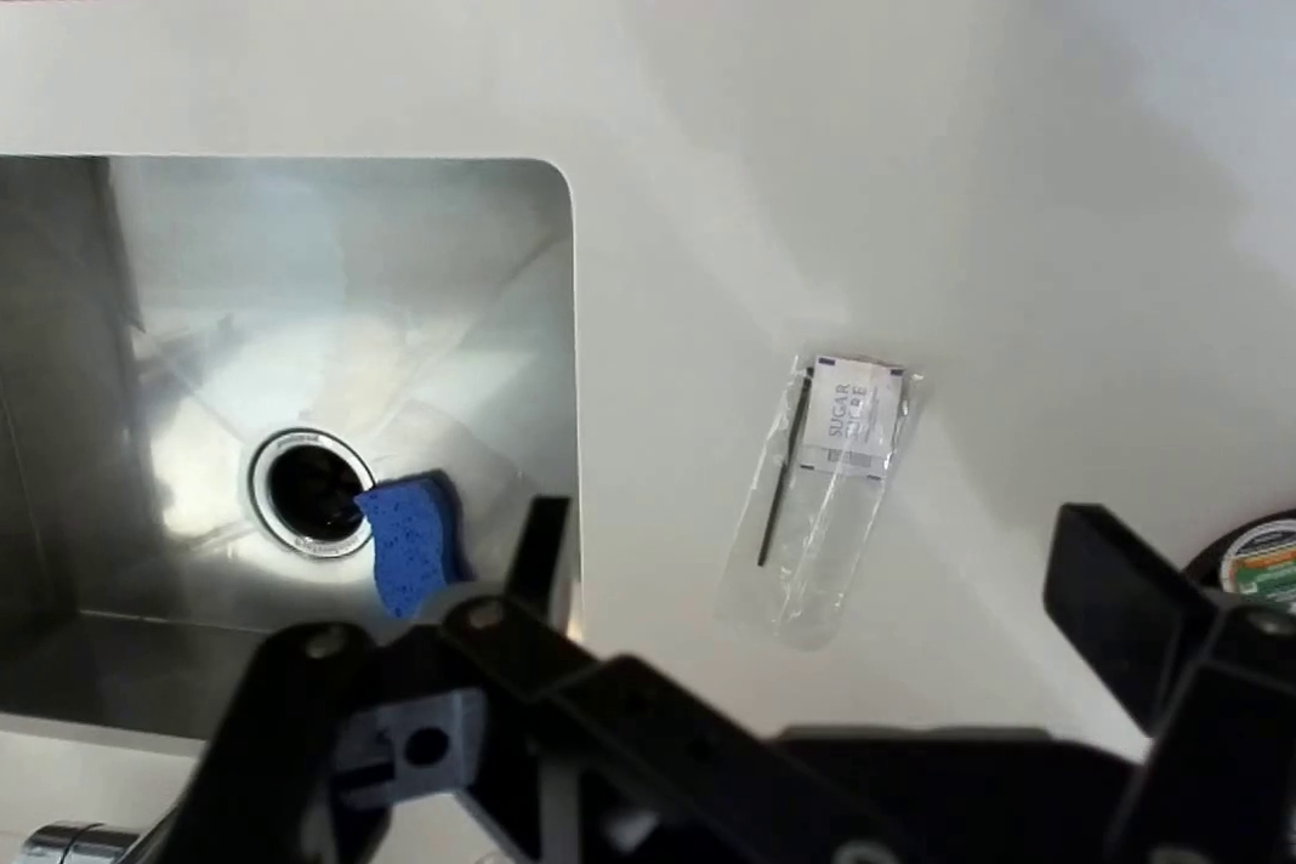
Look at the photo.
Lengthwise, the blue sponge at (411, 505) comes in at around ten centimetres.
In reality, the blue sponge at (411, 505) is seven centimetres wide.
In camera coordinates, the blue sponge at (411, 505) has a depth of seventy-two centimetres.
